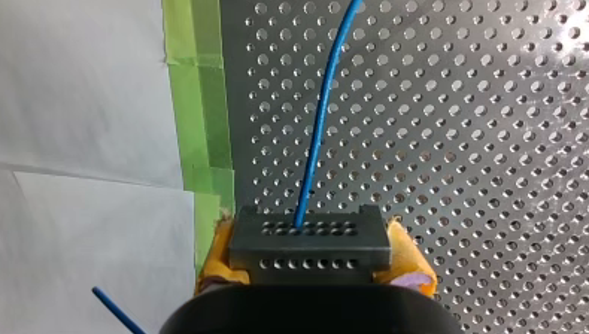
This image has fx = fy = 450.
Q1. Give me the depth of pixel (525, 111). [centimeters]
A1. 35.9 centimeters.

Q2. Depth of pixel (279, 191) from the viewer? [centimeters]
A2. 41.7 centimeters.

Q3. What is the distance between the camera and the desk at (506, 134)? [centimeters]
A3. 37.0 centimeters.

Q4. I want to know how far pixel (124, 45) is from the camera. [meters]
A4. 0.400 meters.

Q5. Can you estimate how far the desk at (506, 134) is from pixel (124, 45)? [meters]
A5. 0.335 meters.

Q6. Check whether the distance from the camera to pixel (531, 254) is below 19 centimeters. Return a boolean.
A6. False

